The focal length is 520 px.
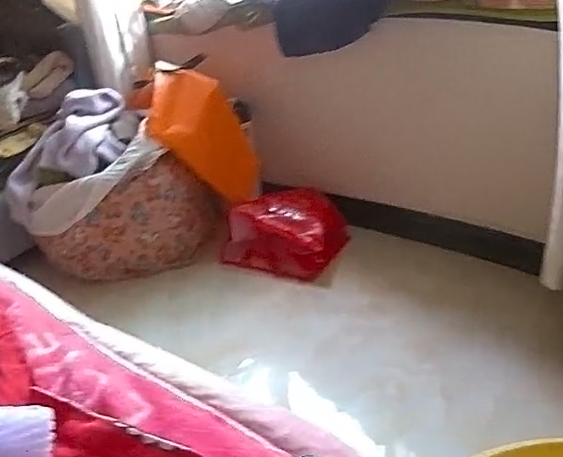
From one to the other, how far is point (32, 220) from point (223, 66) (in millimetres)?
783

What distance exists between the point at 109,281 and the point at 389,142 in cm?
92.3

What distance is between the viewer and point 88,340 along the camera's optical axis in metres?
0.412

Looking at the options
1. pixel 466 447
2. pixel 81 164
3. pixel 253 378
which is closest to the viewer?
pixel 466 447

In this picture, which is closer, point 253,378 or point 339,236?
point 253,378

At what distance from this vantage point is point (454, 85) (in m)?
1.269

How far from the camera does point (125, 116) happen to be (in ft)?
4.941

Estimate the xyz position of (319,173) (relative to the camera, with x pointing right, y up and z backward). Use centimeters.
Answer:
(12.3, 17.3, -163.8)

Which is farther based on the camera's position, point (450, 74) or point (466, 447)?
point (450, 74)

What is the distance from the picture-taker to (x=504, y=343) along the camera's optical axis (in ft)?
3.657

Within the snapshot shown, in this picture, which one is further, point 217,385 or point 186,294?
point 186,294

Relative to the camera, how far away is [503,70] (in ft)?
3.837

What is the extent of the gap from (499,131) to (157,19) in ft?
3.937

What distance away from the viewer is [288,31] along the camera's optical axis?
1.432 m

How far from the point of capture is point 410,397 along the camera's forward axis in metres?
1.007

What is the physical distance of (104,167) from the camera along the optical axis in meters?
1.403

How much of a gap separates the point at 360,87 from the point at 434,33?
0.929 feet

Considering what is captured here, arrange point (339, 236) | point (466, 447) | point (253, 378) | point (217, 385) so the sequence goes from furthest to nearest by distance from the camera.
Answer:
point (339, 236), point (253, 378), point (466, 447), point (217, 385)

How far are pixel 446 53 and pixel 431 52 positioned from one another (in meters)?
0.041

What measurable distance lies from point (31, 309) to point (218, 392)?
0.205 meters

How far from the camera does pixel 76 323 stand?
1.471ft

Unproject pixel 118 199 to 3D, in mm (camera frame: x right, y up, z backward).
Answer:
(-440, 85, -1375)

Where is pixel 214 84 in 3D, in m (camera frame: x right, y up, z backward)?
(-0.174, 0.423, -1.481)
